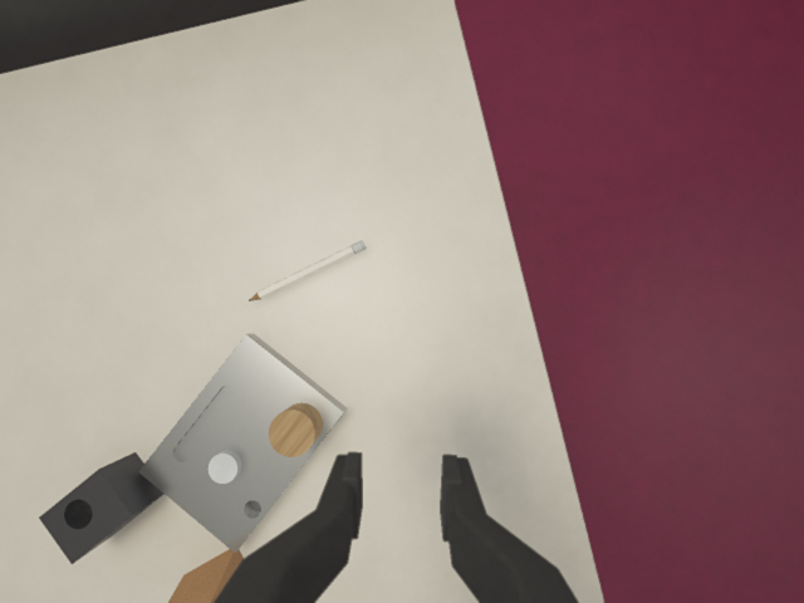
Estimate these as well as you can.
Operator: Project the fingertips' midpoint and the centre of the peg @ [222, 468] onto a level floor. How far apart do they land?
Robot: 20.2 cm
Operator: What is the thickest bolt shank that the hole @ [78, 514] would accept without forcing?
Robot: 2.7 cm
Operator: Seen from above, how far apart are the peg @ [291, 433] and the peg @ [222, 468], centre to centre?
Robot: 8.6 cm
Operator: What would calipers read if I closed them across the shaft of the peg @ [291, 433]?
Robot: 4.4 cm
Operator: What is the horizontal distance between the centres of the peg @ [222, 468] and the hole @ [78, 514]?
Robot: 13.2 cm
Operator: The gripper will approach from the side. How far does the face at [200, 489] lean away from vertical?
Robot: 90°
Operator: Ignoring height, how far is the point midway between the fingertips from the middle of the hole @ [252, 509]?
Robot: 20.2 cm
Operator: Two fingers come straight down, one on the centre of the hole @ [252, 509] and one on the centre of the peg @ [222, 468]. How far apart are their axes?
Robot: 5.1 cm
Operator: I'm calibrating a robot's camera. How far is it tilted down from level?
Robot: 86°
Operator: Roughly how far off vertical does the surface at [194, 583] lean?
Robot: 12°
